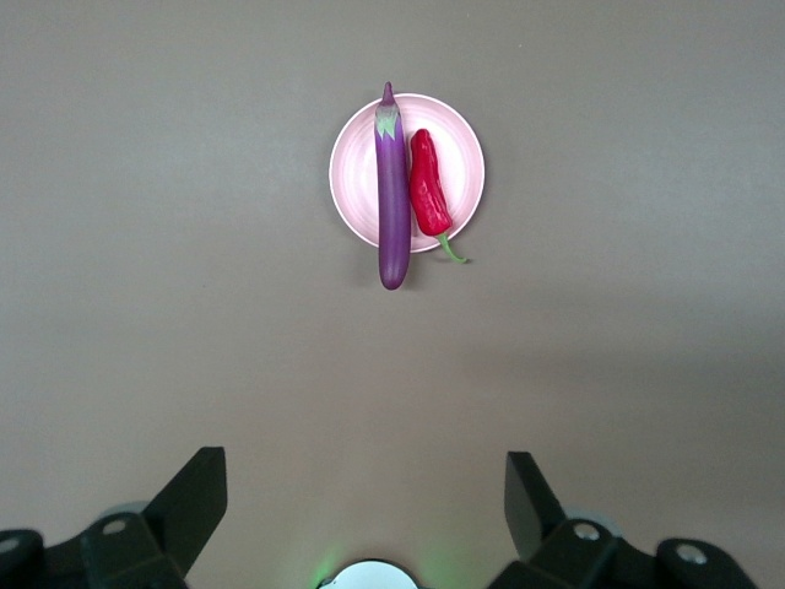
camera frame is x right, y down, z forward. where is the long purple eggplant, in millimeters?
(-7, -187, 572)
